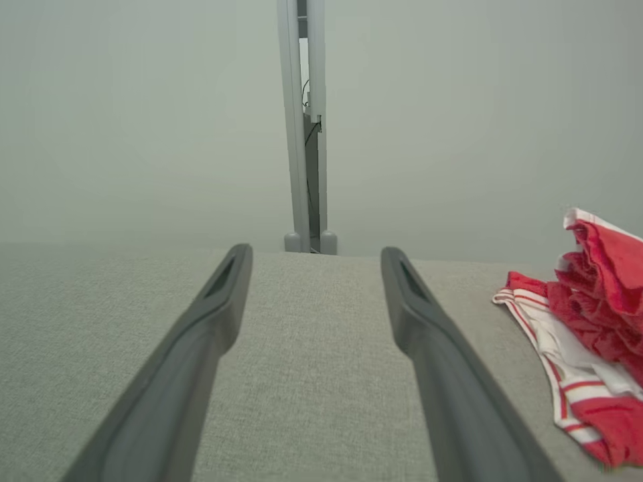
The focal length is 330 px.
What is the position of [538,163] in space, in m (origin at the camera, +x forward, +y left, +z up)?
(0.633, -0.426, 0.153)

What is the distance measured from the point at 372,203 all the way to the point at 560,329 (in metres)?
0.491

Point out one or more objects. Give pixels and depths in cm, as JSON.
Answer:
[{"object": "garment", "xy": [636, 347], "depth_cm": 19.9}]

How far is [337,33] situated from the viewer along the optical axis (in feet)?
1.935

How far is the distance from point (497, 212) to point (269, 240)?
51.2 cm

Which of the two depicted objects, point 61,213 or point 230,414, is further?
point 61,213

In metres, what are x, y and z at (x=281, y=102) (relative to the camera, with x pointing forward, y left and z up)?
(0.647, 0.079, 0.277)

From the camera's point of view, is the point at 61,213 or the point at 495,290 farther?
the point at 61,213

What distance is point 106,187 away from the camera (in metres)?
0.785

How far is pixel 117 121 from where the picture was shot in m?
0.708

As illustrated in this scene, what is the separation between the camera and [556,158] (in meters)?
0.624

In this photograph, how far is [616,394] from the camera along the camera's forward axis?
0.672ft

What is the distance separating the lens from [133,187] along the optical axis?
0.775m

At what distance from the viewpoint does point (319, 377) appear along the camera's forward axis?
0.244m

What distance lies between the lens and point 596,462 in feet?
0.608

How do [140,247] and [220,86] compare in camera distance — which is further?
[220,86]

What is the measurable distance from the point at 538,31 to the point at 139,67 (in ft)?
2.453

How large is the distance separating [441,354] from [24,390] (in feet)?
1.030
